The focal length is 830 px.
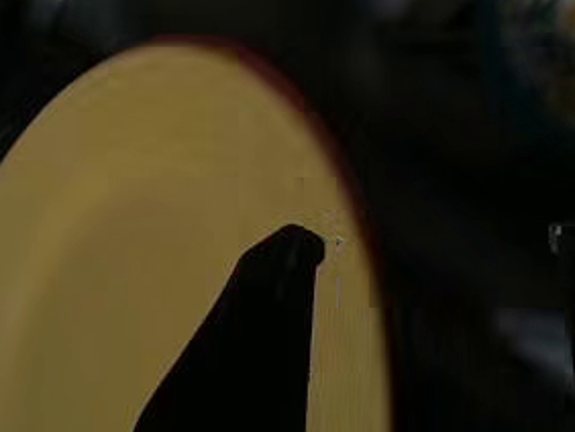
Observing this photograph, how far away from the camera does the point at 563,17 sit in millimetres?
392

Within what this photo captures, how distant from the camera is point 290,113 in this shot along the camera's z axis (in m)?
0.193

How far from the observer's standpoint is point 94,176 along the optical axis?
27.1 cm

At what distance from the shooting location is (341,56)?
0.479m

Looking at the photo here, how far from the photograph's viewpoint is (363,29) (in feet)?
1.626

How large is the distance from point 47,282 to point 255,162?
0.114 meters

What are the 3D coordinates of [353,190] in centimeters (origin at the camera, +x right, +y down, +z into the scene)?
(1.4, -0.5, 17.9)

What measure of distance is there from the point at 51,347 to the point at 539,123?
23.7 cm

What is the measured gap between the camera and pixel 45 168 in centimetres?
28.2

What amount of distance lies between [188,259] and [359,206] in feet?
0.258

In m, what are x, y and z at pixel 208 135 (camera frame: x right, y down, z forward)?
(-0.021, -0.022, 0.226)

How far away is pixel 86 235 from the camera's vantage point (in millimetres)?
277

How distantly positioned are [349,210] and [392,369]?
3.4 centimetres

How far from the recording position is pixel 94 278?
272mm

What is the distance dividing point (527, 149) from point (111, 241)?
21.6 cm

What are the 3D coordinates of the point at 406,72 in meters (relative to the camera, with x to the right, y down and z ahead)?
(0.071, -0.085, 0.487)

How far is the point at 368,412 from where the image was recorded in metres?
0.163
